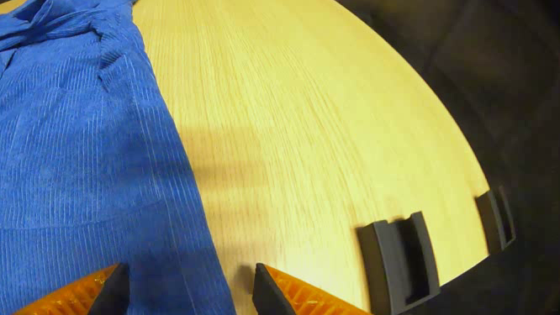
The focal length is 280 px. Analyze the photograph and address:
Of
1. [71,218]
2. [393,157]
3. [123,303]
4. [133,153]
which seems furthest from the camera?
[393,157]

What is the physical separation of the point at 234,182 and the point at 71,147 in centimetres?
11.9

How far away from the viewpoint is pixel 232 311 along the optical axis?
0.122m

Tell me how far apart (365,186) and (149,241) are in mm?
162

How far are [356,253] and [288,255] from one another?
51 millimetres

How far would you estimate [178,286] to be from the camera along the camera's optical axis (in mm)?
120

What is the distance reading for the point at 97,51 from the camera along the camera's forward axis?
8.26 inches

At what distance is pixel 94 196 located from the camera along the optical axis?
134 mm

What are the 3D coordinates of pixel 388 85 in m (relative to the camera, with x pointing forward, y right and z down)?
(0.311, 0.143, -0.100)

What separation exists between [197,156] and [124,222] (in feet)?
0.234

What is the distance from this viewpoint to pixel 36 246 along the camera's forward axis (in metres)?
0.100

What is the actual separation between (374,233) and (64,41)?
375 mm

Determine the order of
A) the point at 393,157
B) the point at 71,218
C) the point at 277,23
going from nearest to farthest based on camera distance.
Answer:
the point at 71,218, the point at 393,157, the point at 277,23

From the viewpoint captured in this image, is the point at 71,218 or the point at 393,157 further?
the point at 393,157

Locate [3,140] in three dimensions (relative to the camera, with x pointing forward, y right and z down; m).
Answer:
(0.123, -0.203, -0.021)

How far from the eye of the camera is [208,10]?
13.00 inches

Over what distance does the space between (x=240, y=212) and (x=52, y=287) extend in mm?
127

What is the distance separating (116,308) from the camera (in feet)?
0.291

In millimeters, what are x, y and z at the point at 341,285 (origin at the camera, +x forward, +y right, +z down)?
(157, 48, 91)

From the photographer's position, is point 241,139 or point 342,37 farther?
point 342,37

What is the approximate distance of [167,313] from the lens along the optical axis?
111 mm

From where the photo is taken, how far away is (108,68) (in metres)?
0.195
